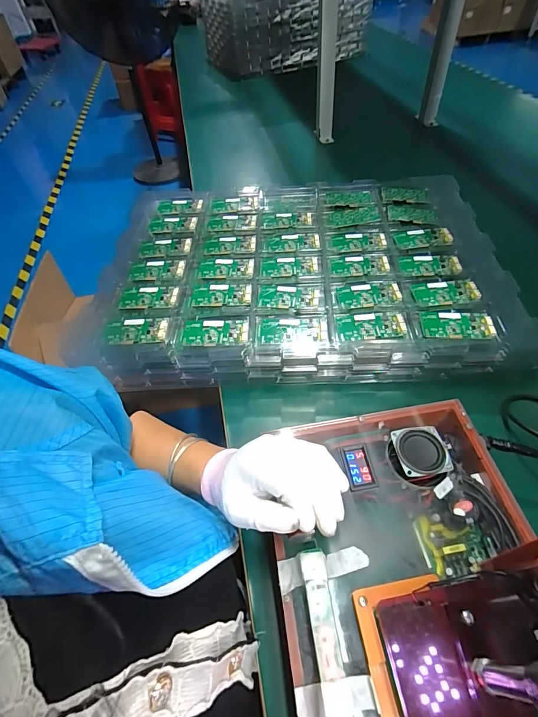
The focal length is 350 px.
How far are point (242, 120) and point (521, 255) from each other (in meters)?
0.976

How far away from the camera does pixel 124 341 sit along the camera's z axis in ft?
1.709

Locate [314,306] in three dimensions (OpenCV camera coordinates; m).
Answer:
(0.070, -0.082, 0.538)

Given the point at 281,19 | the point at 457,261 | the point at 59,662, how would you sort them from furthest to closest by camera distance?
the point at 281,19 > the point at 457,261 > the point at 59,662

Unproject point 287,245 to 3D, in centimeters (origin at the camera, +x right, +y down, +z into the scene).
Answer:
(3.5, -20.8, 63.5)

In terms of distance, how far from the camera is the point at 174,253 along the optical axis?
0.637m

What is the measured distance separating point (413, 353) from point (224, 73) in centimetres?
181.3

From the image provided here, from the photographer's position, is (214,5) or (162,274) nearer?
(162,274)

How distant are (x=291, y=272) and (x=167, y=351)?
0.240 meters

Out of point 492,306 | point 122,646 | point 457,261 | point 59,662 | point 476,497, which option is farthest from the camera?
point 457,261

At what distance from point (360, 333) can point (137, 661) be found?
1.357 feet

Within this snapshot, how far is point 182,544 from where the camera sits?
0.263 m

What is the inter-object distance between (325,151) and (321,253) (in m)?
0.684

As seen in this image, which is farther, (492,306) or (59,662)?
(492,306)

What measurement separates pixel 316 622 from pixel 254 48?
1.901m

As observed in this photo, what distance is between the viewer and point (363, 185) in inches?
28.15

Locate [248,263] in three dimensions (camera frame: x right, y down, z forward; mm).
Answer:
(-35, -165, 605)

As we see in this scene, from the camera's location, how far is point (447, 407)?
0.408m

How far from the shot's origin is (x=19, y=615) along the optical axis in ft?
0.564

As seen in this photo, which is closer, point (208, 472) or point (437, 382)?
point (208, 472)

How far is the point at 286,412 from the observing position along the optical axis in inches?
20.67

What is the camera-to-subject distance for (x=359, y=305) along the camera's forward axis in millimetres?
533

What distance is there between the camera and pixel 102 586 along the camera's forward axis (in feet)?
0.647
